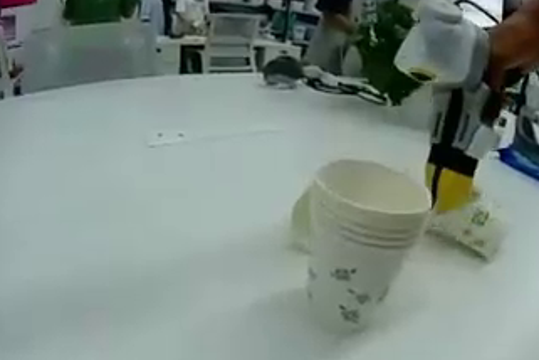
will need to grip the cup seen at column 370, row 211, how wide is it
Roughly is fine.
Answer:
It measures about 6 centimeters.
